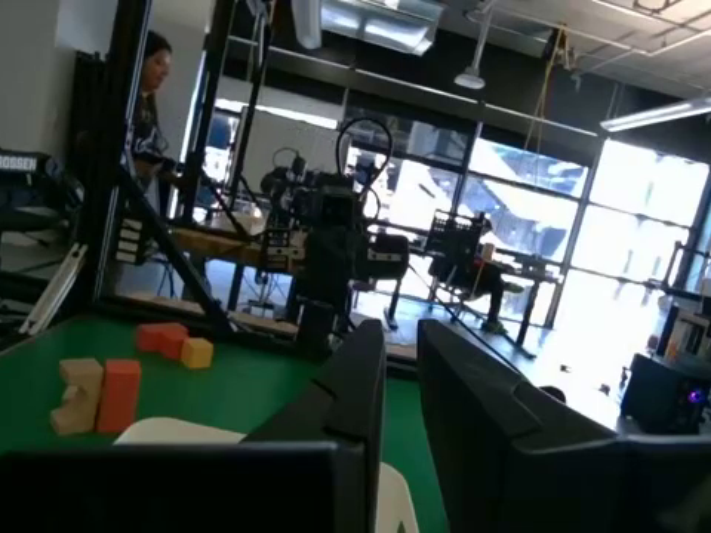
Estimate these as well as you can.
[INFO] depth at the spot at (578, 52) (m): 4.17
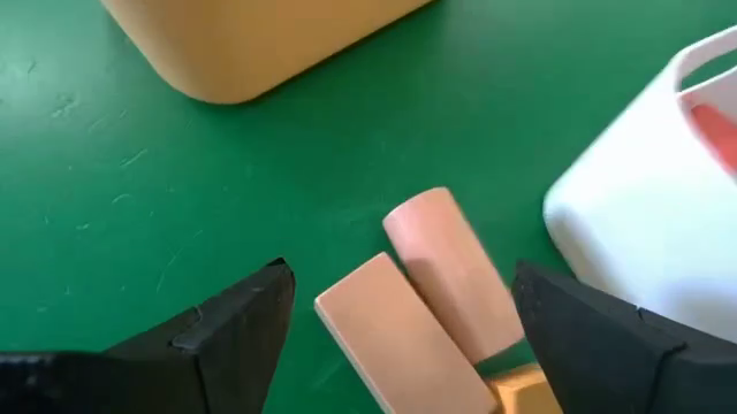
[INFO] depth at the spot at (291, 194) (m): 0.20
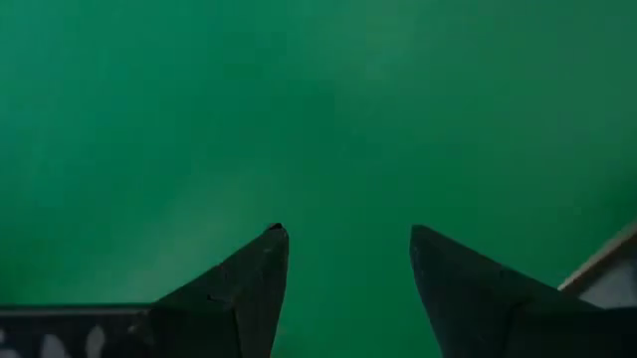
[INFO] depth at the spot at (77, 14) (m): 0.20
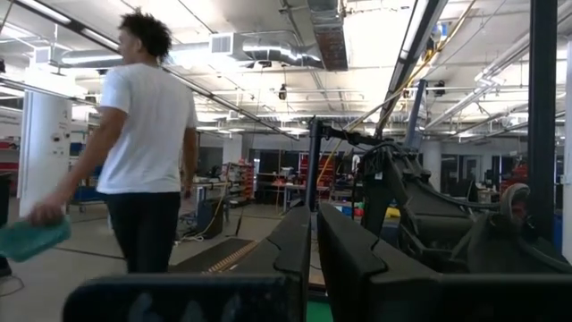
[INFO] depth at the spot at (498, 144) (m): 5.46
